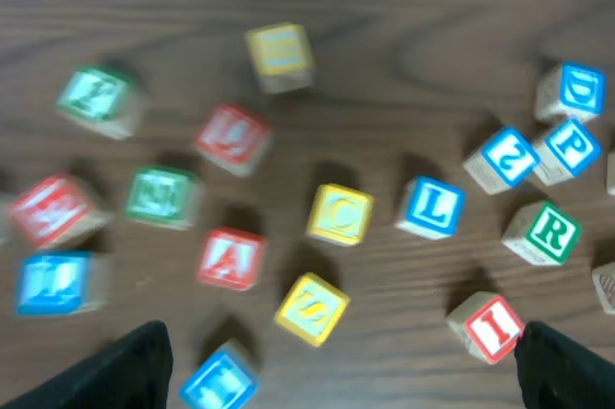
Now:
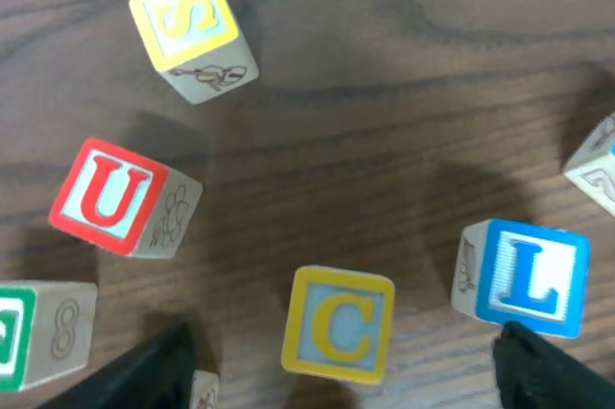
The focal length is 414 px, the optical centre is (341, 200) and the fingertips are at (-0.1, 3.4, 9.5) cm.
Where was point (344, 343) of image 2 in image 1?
[342, 223]
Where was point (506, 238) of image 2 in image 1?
[426, 187]
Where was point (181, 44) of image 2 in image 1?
[276, 63]
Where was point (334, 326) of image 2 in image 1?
[338, 214]
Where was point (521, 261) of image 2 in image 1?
[431, 199]
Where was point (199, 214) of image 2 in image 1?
[265, 155]
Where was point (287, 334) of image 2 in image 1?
[313, 215]
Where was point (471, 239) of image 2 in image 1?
[408, 189]
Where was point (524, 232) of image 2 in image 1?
[434, 184]
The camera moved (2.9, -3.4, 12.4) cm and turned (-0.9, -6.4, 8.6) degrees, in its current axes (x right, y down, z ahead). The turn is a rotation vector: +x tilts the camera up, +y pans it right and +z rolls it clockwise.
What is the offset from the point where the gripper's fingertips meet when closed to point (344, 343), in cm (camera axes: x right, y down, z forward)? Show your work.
Match in image 1: (342, 223)
Lens distortion: small
With the camera's turn undone = (342, 223) rotated by (0.9, 6.4, -8.6) degrees = (391, 213)
Parallax in y = 213 − 343 = -130 px
Pixels from centre = 213 − 200 = 13 px
Depth = (focal length × move down − pixels from centre × move ahead) ÷ parallax = (414 × (-3.4) − 13 × 12.4) ÷ (-130) = (-1407.6 − 161.2) ÷ (-130) = -1568.8 ÷ (-130) = 12.1 cm
Right of the camera = (x − centre x) × depth ÷ focal length = (344 − 341) × 12.1 ÷ 414 = 0.1 cm
Down from the camera = (y − centre y) × depth ÷ focal length = (343 − 200) × 12.1 ÷ 414 = 4.2 cm
From the fingertips = (right, down, depth) − fingertips = (0.1, 4.2, 12.1) − (-0.1, 3.4, 9.5) = (0.2, 0.8, 2.6) cm
Is that point where the fingertips would close? no
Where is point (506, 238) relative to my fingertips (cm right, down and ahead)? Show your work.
Match in image 1: (426, 187)
Lens distortion: small
With the camera's turn undone = (426, 187) rotated by (0.9, 6.4, -8.6) degrees = (472, 164)
Parallax in y = 164 − 238 = -74 px
Pixels from centre = 164 − 200 = -36 px
Depth = (focal length × move down − pixels from centre × move ahead) ÷ parallax = (414 × (-3.4) − (-36) × 12.4) ÷ (-74) = (-1407.6 − (-446.4)) ÷ (-74) = -961.2 ÷ (-74) = 13.0 cm
Right of the camera = (x − centre x) × depth ÷ focal length = (506 − 341) × 13.0 ÷ 414 = 5.2 cm
Down from the camera = (y − centre y) × depth ÷ focal length = (238 − 200) × 13.0 ÷ 414 = 1.2 cm
From the fingertips = (right, down, depth) − fingertips = (5.2, 1.2, 13.0) − (-0.1, 3.4, 9.5) = (5.3, -2.2, 3.5) cm
Is that point where the fingertips would close? no
